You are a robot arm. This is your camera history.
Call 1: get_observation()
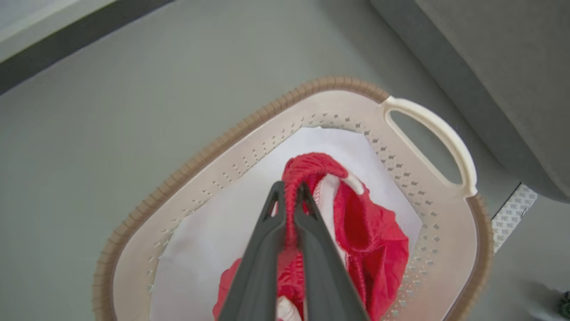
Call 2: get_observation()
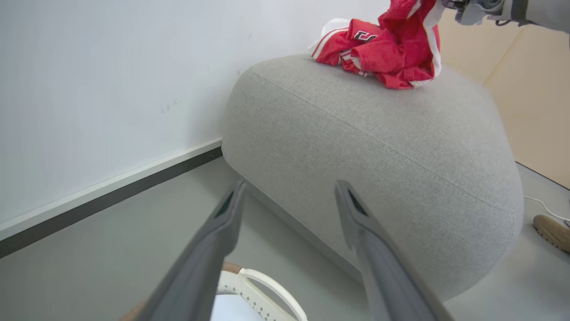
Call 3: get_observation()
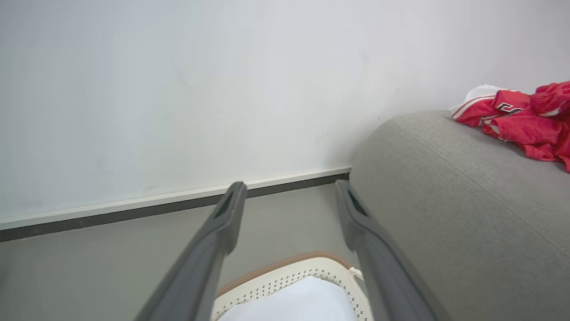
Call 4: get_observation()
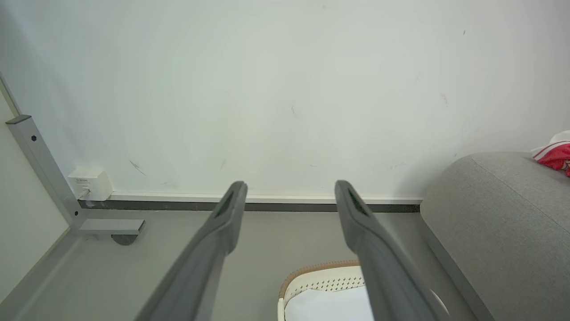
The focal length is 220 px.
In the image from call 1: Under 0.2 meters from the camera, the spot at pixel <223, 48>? No.
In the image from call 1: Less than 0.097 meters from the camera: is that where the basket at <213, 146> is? No.
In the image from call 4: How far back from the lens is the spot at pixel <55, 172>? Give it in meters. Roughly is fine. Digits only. 0.50
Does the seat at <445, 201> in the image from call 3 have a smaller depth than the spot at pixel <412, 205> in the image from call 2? No.
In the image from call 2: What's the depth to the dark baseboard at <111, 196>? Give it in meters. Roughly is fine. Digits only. 0.48
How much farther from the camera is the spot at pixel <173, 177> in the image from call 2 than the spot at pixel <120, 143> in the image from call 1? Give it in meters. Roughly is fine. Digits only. 0.29
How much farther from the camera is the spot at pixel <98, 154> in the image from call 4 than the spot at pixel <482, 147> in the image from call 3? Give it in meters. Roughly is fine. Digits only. 0.22
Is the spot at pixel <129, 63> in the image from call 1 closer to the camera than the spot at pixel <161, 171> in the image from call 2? Yes.
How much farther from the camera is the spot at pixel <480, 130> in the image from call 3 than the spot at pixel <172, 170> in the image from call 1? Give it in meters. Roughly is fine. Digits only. 0.15
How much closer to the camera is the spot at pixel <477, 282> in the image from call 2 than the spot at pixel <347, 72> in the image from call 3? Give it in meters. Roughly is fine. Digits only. 0.26
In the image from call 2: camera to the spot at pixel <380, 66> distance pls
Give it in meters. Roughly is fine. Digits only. 0.38
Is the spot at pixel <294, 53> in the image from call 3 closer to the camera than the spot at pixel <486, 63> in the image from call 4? Yes.
